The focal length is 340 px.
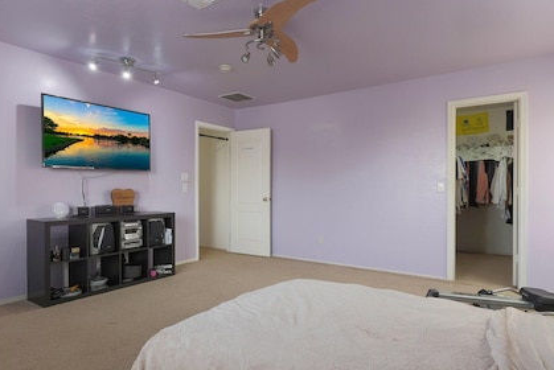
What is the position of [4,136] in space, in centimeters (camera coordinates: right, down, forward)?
(-261, -46, 315)

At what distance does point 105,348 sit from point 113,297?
3.85ft

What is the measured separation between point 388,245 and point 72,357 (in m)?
3.68

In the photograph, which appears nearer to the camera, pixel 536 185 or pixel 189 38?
pixel 189 38

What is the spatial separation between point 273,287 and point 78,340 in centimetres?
155

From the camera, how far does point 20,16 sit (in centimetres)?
265

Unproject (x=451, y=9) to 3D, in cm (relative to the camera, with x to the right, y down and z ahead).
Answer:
(132, -134, 271)

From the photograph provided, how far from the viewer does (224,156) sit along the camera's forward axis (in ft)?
20.3

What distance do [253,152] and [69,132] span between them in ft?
9.19

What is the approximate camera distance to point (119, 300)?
3.29 m

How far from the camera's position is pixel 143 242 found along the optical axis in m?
3.96

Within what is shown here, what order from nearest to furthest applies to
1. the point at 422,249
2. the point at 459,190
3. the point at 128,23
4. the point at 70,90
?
the point at 128,23, the point at 70,90, the point at 422,249, the point at 459,190

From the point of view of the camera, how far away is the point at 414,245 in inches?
172

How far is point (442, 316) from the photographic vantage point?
5.27ft

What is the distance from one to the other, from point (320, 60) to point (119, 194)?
9.01 ft

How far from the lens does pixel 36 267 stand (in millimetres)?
3145

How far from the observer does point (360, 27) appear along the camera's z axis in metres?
2.96

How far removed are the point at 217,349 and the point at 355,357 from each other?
0.49 metres

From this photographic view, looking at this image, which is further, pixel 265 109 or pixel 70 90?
pixel 265 109

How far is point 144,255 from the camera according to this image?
13.2 ft

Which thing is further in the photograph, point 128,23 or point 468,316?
point 128,23

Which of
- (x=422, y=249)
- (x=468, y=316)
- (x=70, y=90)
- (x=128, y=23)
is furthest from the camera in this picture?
(x=422, y=249)

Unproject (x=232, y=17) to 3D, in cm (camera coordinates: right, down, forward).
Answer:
(-37, -133, 272)
